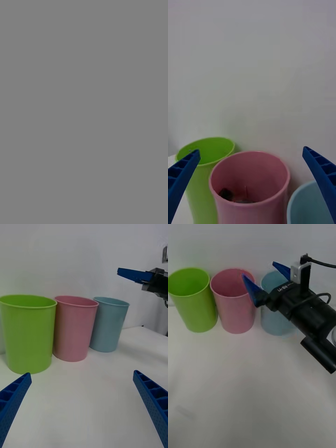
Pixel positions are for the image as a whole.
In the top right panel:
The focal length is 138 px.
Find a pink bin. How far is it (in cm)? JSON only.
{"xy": [250, 189], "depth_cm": 37.9}
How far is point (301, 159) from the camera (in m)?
0.313
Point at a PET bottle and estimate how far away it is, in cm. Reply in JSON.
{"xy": [226, 193], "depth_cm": 34.2}
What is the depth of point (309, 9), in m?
0.238
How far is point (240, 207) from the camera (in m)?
0.214
